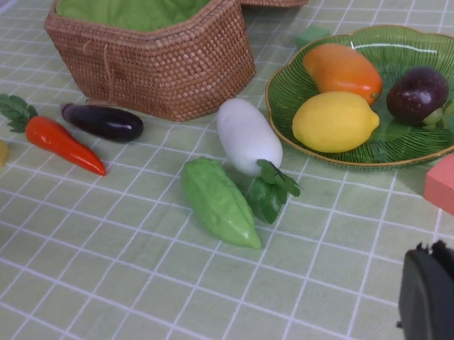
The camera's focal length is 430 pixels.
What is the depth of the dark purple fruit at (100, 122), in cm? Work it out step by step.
Physical size ≈ 3.8 cm
Edge pixels: (98, 136), (104, 107)
Size in pixels = √((104 - 98)² + (136 - 107)²) = 30 px
Depth = focal length × physical size / size in pixels = 430 × 3.8 / 30 = 54.5 cm
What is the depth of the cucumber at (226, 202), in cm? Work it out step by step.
Physical size ≈ 4.7 cm
Edge pixels: (202, 221), (241, 192)
Size in pixels = √((241 - 202)² + (221 - 192)²) = 49 px
Depth = focal length × physical size / size in pixels = 430 × 4.7 / 49 = 41.2 cm
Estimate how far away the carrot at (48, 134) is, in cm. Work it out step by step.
Physical size ≈ 3.8 cm
Edge pixels: (39, 148), (57, 122)
Size in pixels = √((57 - 39)² + (148 - 122)²) = 32 px
Depth = focal length × physical size / size in pixels = 430 × 3.8 / 32 = 51.1 cm
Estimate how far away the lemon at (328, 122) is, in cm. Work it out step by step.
Physical size ≈ 9.0 cm
Edge pixels: (292, 122), (379, 122)
Size in pixels = 379 - 292 = 87 px
Depth = focal length × physical size / size in pixels = 430 × 9.0 / 87 = 44.5 cm
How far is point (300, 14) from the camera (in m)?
0.703
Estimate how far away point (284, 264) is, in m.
0.401
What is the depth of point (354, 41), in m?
0.556
